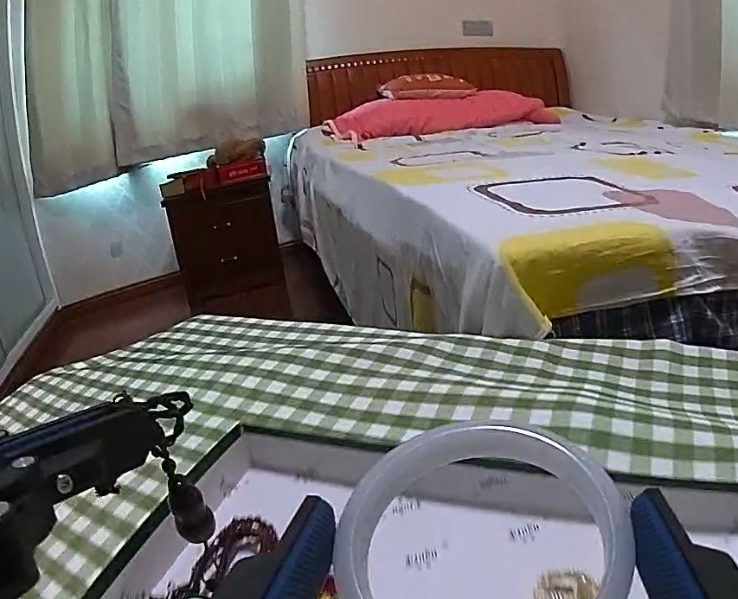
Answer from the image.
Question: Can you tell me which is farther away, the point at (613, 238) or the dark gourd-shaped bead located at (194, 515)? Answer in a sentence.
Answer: The point at (613, 238) lies farther out.

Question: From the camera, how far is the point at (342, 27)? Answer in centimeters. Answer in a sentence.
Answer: It's 237 cm away.

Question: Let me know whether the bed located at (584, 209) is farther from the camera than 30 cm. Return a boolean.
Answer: true

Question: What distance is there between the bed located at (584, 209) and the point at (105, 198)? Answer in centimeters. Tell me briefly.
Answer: Just about 235 cm.

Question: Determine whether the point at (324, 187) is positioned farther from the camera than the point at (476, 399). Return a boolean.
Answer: true

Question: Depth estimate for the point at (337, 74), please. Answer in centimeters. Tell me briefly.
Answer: Looks like 238 cm.

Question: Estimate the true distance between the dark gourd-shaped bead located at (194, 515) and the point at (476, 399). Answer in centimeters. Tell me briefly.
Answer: About 26 cm apart.

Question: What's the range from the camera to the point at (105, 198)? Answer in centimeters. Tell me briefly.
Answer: 233 cm.

